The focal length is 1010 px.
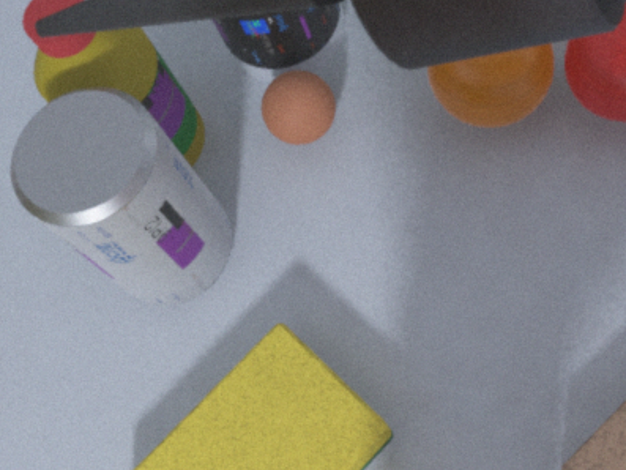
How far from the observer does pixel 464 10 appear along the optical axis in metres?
0.254

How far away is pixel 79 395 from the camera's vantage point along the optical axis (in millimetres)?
526

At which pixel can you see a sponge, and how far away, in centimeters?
[251,464], 46.7 centimeters

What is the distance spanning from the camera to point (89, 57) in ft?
1.520

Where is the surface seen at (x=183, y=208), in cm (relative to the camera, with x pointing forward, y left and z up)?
(46.5, 5.9, 1.2)

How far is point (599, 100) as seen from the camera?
1.588 feet

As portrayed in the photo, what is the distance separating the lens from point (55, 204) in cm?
42.6

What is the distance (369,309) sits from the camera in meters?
0.509

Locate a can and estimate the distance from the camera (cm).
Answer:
[122, 194], 42.3 cm

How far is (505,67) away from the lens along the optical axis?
47.9 centimetres

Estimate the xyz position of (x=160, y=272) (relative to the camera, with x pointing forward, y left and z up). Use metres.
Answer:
(0.486, 0.073, -0.017)

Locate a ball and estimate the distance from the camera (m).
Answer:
(298, 108), 0.517 m

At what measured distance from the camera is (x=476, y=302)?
0.499 meters
